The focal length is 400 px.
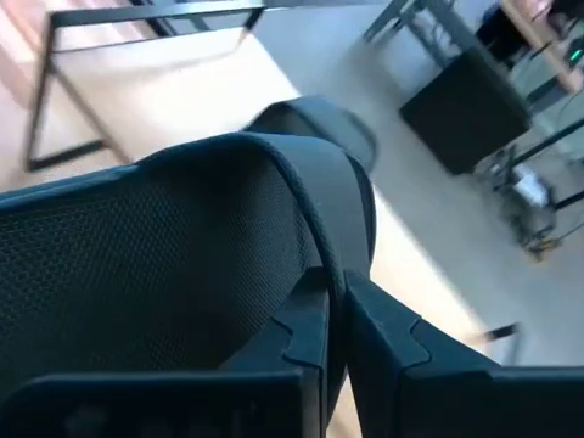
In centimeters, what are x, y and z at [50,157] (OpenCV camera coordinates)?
(-23.0, -5.9, 38.3)

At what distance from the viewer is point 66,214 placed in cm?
10.3

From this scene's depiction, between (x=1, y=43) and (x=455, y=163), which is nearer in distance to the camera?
(x=1, y=43)

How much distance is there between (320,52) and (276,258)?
2498mm

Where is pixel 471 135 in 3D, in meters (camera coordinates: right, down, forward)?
(1.110, -0.514, 2.403)

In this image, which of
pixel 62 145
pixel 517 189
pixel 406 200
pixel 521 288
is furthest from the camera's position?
pixel 517 189

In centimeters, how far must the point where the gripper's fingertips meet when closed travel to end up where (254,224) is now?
3.9

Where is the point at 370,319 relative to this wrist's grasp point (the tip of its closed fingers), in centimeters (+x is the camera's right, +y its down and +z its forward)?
(0.1, 0.2, -3.2)

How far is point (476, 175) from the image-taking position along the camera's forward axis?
9.184 feet

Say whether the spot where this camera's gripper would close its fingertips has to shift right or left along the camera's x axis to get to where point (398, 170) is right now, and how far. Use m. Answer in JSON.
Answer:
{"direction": "right", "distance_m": 0.600}

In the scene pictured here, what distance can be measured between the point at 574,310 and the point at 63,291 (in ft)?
10.840

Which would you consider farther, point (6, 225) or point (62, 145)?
point (62, 145)

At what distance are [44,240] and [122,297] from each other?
0.081 ft

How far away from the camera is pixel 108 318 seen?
0.110 metres

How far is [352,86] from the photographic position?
2.424m

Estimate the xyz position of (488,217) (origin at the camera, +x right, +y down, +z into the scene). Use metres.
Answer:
(1.314, -0.012, 2.597)

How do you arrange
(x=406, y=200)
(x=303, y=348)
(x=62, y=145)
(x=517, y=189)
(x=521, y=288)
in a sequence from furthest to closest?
(x=517, y=189) > (x=521, y=288) > (x=406, y=200) > (x=62, y=145) > (x=303, y=348)

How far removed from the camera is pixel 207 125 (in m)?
0.312

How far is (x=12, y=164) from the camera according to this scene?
362 millimetres

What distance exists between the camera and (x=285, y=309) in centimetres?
7.8

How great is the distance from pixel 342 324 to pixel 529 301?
2.755 m

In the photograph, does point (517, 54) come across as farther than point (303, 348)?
Yes

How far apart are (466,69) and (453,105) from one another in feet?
0.698

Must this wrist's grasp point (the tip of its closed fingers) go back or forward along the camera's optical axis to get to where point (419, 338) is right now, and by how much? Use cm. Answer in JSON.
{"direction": "back", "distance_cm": 4.1}

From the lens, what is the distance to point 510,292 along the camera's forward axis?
230.7cm

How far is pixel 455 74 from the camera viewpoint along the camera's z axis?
7.557 feet

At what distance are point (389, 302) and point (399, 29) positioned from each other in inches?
140.92
